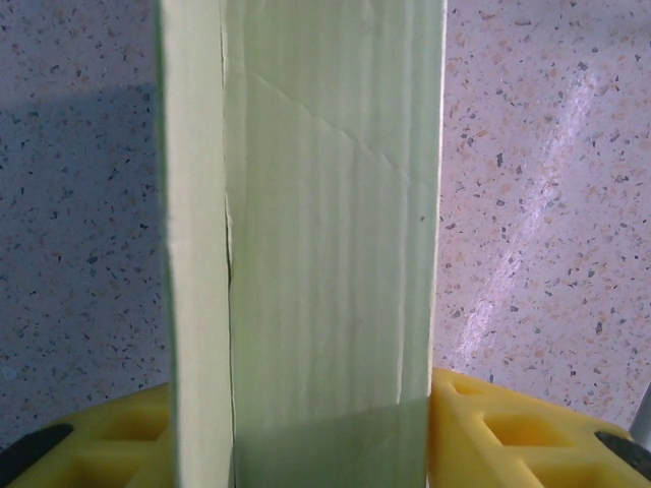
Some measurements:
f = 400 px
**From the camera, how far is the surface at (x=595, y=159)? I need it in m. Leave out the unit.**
0.162

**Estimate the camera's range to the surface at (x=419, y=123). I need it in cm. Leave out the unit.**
6.9

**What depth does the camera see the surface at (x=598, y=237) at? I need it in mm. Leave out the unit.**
166

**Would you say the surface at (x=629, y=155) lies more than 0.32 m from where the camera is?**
no

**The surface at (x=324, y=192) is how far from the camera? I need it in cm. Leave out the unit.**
7.0

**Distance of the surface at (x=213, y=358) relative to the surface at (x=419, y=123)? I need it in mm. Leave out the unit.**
52

